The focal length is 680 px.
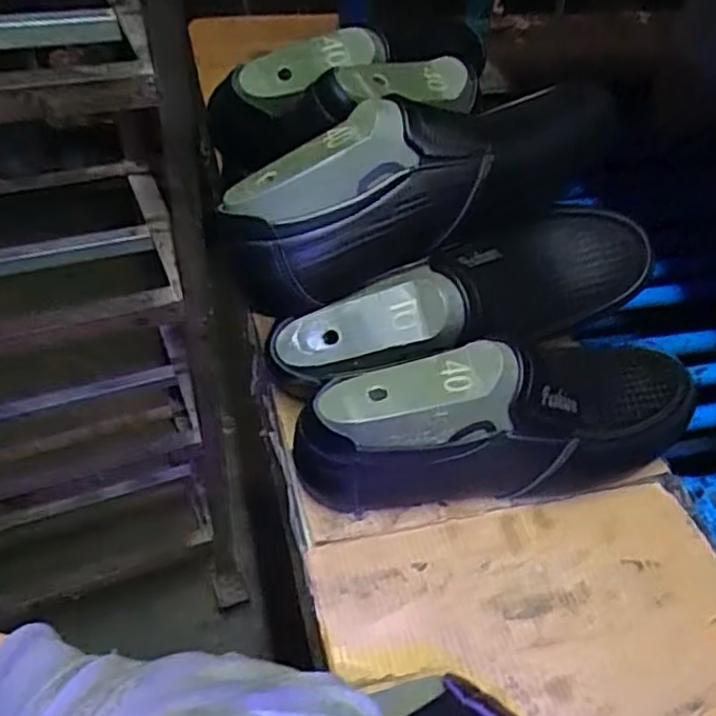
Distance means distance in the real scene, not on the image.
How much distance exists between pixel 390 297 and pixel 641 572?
217mm

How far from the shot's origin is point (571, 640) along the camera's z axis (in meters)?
0.36

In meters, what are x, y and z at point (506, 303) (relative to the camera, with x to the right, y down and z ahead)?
(0.090, -0.033, 0.414)

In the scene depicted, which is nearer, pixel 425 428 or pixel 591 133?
pixel 425 428

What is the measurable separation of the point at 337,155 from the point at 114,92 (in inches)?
8.25

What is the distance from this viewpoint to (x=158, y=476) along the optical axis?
999mm

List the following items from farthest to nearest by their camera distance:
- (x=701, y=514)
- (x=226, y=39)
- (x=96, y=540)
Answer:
(x=96, y=540), (x=226, y=39), (x=701, y=514)

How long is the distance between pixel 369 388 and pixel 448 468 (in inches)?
2.60

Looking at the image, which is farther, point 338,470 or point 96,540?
point 96,540

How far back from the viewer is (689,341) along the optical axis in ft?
1.95

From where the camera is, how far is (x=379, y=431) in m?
0.37

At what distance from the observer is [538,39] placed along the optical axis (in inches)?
39.26

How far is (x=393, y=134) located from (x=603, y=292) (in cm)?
17.2

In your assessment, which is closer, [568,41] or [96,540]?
[568,41]

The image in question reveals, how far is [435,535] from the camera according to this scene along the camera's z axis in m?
0.40

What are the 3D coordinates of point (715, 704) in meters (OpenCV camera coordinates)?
(0.181, 0.176, 0.346)

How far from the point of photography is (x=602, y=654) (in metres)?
0.36

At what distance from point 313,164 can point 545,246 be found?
0.16m

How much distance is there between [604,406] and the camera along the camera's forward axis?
41.5 centimetres

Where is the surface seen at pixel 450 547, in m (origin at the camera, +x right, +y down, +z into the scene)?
(0.054, 0.110, 0.398)

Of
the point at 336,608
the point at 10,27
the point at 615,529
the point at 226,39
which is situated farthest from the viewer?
the point at 226,39

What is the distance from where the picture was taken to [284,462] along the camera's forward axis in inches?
17.19

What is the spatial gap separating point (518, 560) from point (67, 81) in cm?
44.1
